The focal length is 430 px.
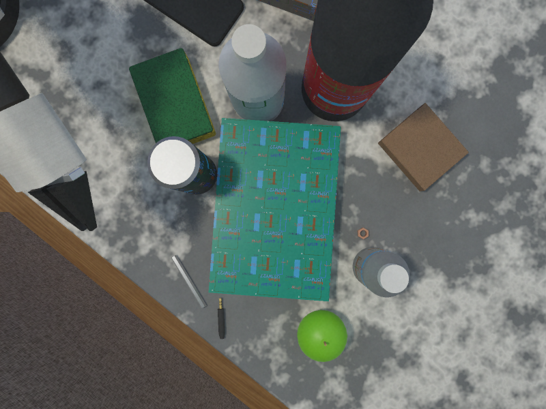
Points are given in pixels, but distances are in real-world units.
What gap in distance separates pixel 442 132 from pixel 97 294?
1126 mm

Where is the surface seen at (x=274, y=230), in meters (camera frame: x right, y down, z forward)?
(0.001, 0.032, 0.525)

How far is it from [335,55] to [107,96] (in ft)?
1.123

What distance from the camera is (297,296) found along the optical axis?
0.523m

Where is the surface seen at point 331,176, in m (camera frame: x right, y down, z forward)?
(0.072, -0.034, 0.526)

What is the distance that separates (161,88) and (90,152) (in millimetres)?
130

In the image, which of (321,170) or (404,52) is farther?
(321,170)

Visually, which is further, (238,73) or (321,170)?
(321,170)

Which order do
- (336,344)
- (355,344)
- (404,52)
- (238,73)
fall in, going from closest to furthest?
(404,52) → (238,73) → (336,344) → (355,344)

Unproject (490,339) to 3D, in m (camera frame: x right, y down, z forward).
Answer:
(0.280, 0.175, 0.554)

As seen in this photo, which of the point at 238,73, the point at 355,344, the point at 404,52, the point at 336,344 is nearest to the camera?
the point at 404,52

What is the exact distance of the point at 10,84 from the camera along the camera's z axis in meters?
0.327

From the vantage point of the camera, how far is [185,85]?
1.738ft

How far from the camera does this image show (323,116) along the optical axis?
54.6 cm

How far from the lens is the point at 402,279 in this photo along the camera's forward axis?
0.452m

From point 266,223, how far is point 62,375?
634 millimetres

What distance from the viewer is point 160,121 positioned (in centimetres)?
52.9

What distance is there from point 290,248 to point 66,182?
270 mm

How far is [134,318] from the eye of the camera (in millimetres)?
1332

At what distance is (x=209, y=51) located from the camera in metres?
0.565

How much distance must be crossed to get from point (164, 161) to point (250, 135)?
136 mm

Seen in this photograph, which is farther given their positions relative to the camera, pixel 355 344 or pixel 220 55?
pixel 355 344

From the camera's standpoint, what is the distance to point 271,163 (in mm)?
527
